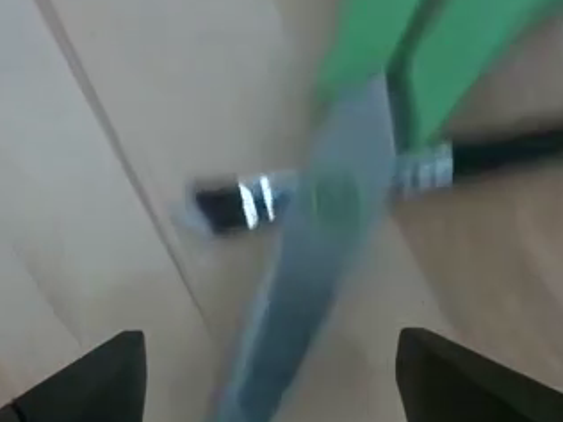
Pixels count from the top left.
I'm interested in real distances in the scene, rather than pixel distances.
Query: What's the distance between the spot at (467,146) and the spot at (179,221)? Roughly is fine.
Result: About 6 centimeters
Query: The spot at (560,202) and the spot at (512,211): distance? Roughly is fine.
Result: About 1 centimeter
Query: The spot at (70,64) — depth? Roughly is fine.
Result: About 12 centimeters
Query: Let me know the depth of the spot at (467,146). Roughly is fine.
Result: About 12 centimeters
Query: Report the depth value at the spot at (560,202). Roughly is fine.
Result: About 12 centimeters
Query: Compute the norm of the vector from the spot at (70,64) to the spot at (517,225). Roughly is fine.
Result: About 10 centimeters
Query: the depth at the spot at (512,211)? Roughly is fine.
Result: About 12 centimeters
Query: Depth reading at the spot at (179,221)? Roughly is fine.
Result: About 12 centimeters
